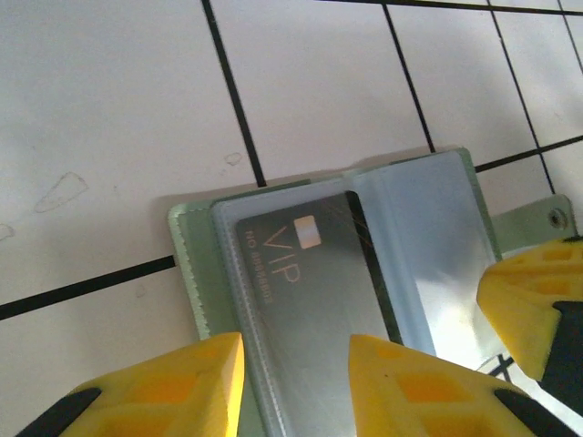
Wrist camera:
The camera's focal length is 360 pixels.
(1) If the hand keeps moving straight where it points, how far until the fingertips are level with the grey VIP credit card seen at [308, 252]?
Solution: That'd be 42 millimetres.
